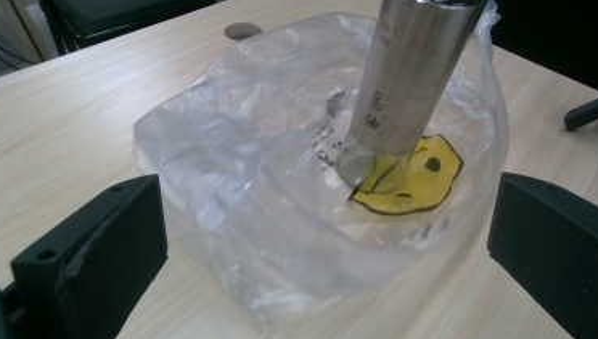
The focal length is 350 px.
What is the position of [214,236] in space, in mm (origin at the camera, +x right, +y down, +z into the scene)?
(-49, 39, 202)

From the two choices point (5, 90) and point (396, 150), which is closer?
point (396, 150)

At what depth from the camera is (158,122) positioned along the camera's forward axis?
0.613ft

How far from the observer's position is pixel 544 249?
0.078 m

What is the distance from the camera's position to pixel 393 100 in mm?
228

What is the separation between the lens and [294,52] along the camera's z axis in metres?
0.311

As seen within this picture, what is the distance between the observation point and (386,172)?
11.01 inches

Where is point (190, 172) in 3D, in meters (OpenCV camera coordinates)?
(-0.064, 0.002, 0.203)

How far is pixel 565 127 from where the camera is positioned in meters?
0.384

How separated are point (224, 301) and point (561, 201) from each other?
0.204 metres

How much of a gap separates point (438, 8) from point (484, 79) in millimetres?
179

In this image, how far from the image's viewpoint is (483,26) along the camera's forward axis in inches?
12.97

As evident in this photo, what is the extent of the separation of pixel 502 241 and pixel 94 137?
0.329m

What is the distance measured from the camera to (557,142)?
1.209ft

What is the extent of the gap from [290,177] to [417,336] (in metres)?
0.149

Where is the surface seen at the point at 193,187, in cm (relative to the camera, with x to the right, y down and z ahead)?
(-6.1, 1.0, 20.2)

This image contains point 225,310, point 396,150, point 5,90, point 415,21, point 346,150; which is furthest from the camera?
point 5,90

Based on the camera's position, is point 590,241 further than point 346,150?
No

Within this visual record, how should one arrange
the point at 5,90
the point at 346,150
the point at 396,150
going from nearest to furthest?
1. the point at 396,150
2. the point at 346,150
3. the point at 5,90

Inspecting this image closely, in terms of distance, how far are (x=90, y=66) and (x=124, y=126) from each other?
4.38 inches

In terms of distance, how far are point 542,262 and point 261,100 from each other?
0.823 ft

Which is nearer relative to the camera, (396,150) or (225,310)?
(225,310)

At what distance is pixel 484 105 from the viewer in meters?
0.355
